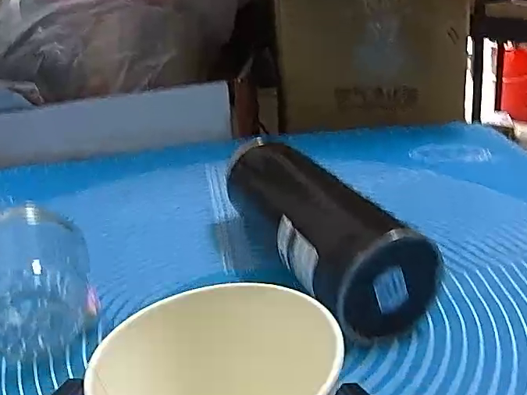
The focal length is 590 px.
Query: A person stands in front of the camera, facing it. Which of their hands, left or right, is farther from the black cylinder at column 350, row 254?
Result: right
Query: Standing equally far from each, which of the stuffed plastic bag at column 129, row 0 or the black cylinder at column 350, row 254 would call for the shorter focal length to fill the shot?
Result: the stuffed plastic bag
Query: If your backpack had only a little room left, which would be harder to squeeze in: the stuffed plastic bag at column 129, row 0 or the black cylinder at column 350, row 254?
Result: the stuffed plastic bag
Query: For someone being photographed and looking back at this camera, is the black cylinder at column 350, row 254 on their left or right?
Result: left
